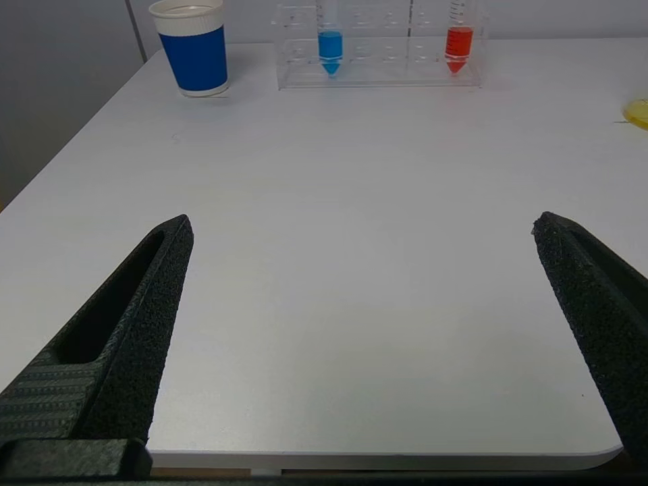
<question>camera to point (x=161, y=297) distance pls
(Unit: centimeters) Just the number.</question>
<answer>9.8</answer>
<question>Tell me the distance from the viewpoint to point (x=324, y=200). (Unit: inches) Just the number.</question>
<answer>13.7</answer>
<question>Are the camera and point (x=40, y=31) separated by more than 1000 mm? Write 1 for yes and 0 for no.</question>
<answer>0</answer>
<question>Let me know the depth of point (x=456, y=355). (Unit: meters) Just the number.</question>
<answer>0.238</answer>
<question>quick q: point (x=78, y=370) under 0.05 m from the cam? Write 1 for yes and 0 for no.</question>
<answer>0</answer>
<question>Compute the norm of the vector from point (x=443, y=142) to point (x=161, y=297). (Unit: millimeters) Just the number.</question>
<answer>359</answer>
